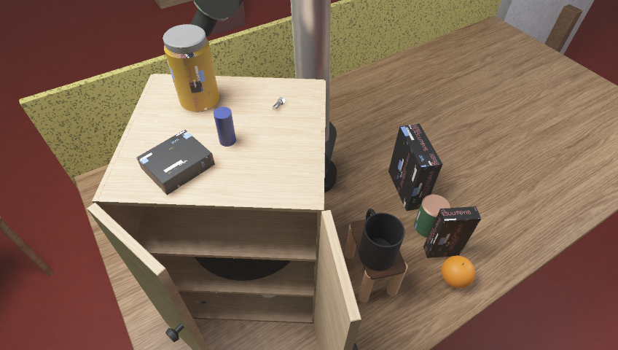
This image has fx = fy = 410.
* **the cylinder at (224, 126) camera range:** 67 cm.
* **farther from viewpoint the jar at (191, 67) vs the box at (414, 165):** The box.
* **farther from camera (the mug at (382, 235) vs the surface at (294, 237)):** The mug at (382, 235).
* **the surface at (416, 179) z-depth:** 109 cm.
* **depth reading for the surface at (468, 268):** 100 cm.
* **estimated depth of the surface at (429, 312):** 100 cm.
